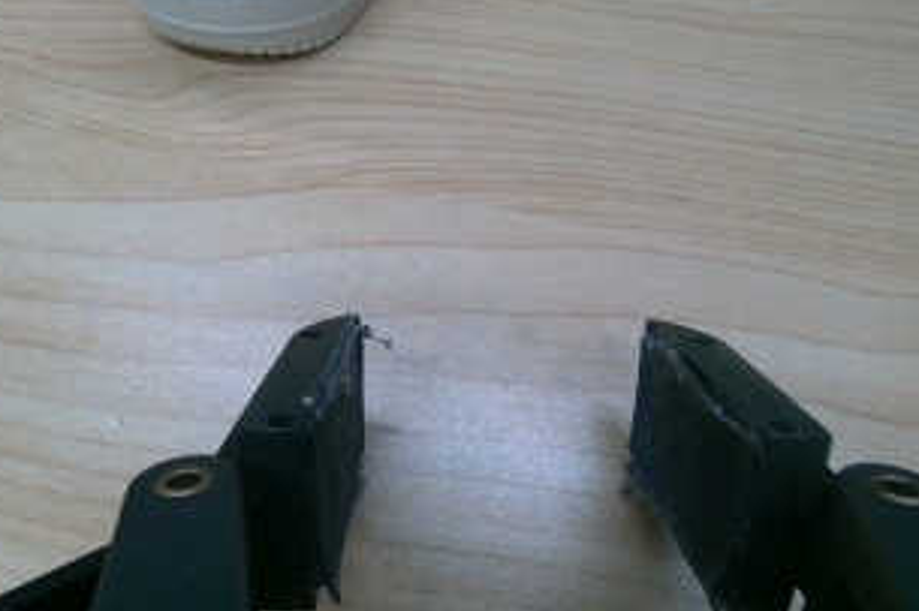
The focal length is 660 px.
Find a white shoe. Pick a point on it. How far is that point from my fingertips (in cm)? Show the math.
Where the fingertips would meet: pixel (499, 386), depth ≈ 11.2 cm
White shoe: pixel (263, 22), depth ≈ 15.0 cm
Ahead = object depth - fingertip depth = 15.0 - 11.2 = 3.8 cm
Right of the fingertips ≈ -5.1 cm
Down from the fingertips ≈ -8.2 cm
Total distance = √(ahead² + right² + down²) = √(3.8² + (-5.1)² + (-8.2)²) = 10.4 cm
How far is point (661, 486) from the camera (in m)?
0.09
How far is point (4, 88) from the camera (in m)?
0.15
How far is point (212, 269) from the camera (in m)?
0.13
